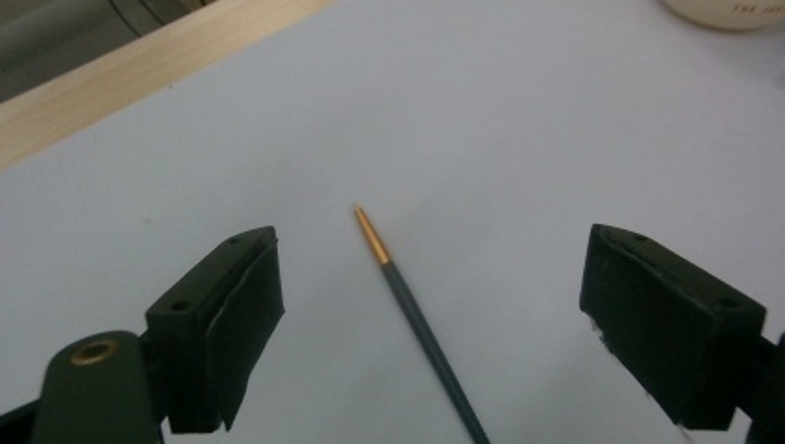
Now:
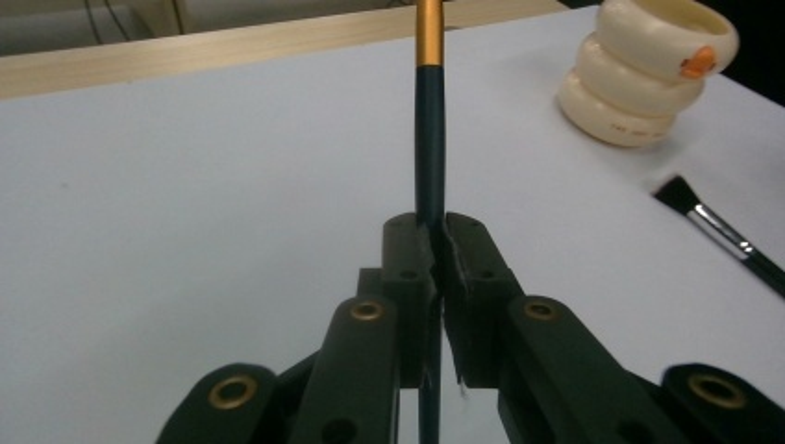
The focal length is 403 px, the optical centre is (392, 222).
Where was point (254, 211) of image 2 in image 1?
[335, 211]
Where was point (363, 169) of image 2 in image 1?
[437, 134]
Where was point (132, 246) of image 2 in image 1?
hidden
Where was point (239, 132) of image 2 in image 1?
[295, 118]
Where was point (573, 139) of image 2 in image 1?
[677, 36]
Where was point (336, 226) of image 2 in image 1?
[423, 211]
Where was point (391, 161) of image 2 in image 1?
[465, 117]
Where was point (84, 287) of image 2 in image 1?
hidden
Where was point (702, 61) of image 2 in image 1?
out of view
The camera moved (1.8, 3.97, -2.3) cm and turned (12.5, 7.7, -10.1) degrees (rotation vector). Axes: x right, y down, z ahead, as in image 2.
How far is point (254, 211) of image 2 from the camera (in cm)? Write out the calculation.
Same point in image 1: (335, 211)
Lens distortion: small
Without the rotation = (335, 211) rotated by (-12.5, -7.7, 10.1) degrees = (272, 285)
Shift in y = 285 - 211 = 74 px
Pixels from centre = 285 - 222 = 63 px
Depth = (focal length · move down - pixels from centre · move ahead) / shift = (403 · 3.97 - 63 · (-2.3)) / 74 = (1599.91 - (-144.9)) / 74 = 1744.81 / 74 = 23.6 cm
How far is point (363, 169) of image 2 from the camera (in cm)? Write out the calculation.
Same point in image 1: (437, 134)
Lens distortion: small
Without the rotation = (437, 134) rotated by (-12.5, -7.7, 10.1) degrees = (389, 228)
Shift in y = 228 - 169 = 59 px
Pixels from centre = 228 - 222 = 6 px
Depth = (focal length · move down - pixels from centre · move ahead) / shift = (403 · 3.97 - 6 · (-2.3)) / 59 = (1599.91 - (-13.8)) / 59 = 1613.71 / 59 = 27.4 cm
